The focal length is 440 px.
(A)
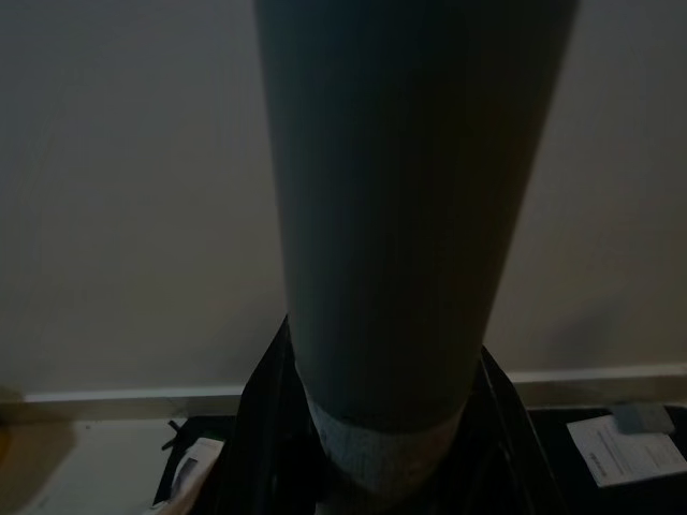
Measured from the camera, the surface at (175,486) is 768mm away.
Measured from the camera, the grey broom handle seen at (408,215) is 50mm away.
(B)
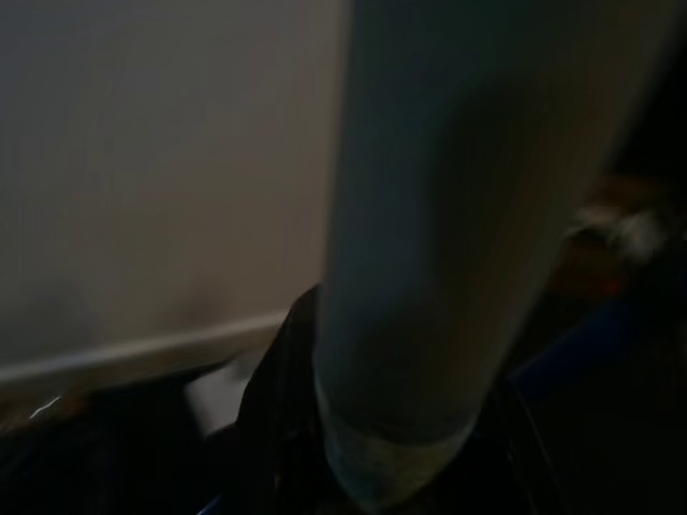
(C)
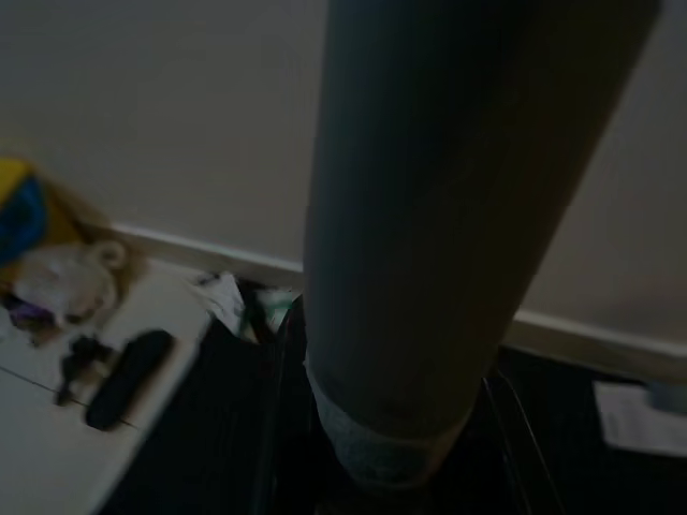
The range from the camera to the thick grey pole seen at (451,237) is 49mm.
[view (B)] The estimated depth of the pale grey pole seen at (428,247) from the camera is 50mm.
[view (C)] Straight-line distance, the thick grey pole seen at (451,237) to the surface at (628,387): 822mm.
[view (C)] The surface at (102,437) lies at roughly 811mm from the camera.
